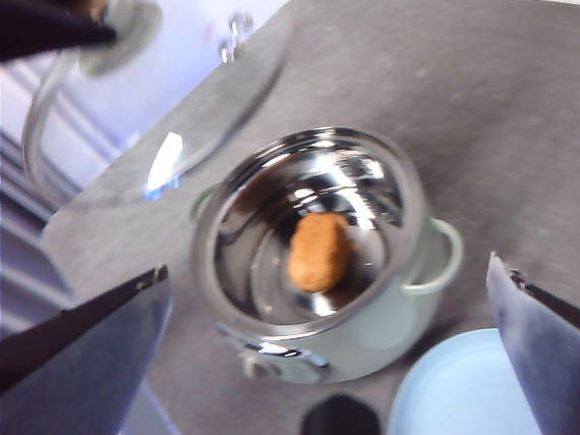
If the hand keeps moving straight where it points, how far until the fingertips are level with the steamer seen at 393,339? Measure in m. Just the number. 0.22
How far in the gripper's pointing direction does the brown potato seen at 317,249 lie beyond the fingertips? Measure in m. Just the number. 0.29
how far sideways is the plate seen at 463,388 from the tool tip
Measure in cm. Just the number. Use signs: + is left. -12
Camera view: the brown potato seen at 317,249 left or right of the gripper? left
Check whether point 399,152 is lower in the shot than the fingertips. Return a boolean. false
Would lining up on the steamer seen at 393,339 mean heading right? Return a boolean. true
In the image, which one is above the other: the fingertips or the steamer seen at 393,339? the fingertips
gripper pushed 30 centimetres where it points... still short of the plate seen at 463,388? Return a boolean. false
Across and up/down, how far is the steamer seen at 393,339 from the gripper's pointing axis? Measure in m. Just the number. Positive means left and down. (-0.05, 0.21)
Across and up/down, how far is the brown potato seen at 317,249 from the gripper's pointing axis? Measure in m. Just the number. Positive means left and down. (0.01, 0.15)
